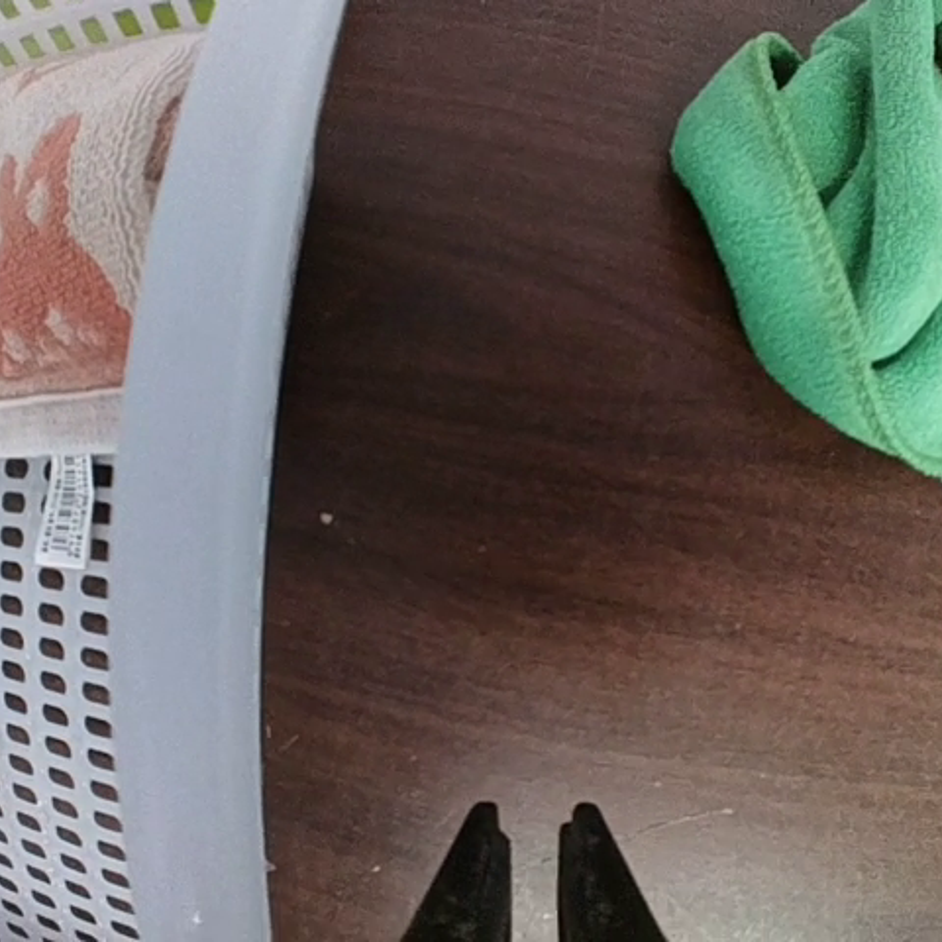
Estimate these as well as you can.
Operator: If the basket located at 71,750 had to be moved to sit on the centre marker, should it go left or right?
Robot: Right.
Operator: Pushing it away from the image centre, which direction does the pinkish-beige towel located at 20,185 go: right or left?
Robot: Left.
